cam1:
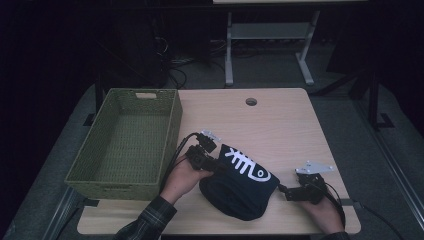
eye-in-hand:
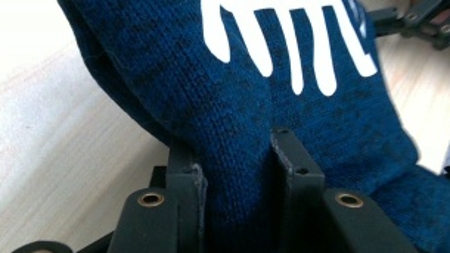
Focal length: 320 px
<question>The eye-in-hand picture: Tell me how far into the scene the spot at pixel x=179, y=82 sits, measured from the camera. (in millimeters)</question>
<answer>82 mm.</answer>
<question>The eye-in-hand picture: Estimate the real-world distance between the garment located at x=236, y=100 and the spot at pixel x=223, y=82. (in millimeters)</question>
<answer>6 mm.</answer>
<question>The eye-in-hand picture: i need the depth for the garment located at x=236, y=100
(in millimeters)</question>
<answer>86 mm.</answer>
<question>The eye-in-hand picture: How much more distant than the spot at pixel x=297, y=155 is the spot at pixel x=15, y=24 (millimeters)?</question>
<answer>83 mm.</answer>
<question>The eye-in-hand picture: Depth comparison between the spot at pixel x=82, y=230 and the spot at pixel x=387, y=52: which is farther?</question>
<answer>The spot at pixel x=387, y=52.</answer>
